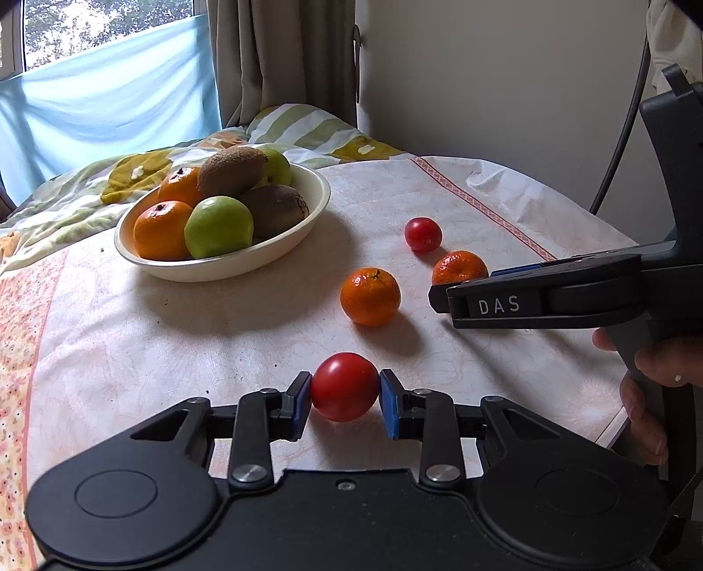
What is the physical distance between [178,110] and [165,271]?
143.8 centimetres

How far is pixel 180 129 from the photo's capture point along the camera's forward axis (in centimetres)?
121.4

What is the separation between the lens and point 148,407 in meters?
0.16

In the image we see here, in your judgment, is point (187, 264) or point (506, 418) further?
point (187, 264)

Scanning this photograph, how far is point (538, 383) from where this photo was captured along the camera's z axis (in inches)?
6.99

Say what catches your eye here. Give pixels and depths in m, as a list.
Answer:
- mandarin (459, 267): 0.208 m

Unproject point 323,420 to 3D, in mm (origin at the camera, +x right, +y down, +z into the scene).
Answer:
(-12, 60, 163)

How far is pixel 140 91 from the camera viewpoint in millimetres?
1003

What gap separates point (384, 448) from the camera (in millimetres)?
152

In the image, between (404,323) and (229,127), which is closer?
(404,323)

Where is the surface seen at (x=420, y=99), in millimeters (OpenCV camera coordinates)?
(266, -738, 991)

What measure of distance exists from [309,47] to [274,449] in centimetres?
149.1

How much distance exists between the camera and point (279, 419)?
10.1 cm

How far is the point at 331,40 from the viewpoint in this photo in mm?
1093

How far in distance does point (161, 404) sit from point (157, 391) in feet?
0.04

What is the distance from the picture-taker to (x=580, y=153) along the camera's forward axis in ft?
1.90

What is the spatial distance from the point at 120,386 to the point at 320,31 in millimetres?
1500

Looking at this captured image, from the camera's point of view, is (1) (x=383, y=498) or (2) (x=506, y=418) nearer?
(1) (x=383, y=498)
